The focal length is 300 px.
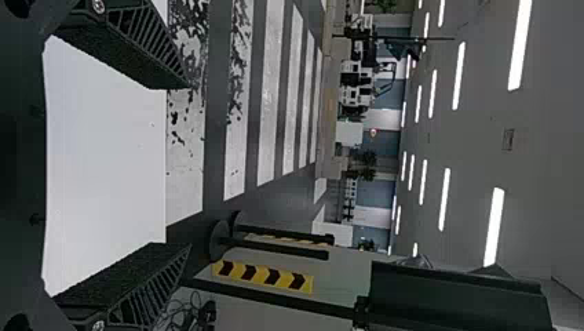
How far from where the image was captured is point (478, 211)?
13.591 feet

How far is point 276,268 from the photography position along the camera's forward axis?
2.301 meters

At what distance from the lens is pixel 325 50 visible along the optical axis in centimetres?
612.6

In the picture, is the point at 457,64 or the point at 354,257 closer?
the point at 354,257

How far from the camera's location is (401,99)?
44.406ft

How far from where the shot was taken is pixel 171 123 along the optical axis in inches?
67.00

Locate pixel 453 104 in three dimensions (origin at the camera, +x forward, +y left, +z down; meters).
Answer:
(5.845, -3.085, -1.181)

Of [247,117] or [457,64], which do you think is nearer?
[247,117]

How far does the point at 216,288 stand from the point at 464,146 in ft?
16.094

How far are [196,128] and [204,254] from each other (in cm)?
93.2

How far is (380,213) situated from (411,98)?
17.680 feet

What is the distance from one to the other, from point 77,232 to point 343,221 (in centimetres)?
1459.7

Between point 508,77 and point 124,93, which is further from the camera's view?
point 508,77

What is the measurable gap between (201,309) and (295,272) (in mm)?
733

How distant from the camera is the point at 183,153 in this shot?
1.843 m

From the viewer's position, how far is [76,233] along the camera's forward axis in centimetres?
38.0

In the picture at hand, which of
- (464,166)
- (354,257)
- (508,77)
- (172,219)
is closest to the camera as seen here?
(172,219)

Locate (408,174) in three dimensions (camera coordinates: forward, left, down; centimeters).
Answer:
(1082.0, -404.2, 37.0)

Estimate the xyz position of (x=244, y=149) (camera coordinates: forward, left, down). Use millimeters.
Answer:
(2733, 476, -133)

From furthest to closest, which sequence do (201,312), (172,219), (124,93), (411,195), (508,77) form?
1. (411,195)
2. (508,77)
3. (201,312)
4. (172,219)
5. (124,93)

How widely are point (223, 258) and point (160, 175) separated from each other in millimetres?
2056

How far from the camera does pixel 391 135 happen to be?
1375.9 cm

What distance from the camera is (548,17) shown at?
9.520ft
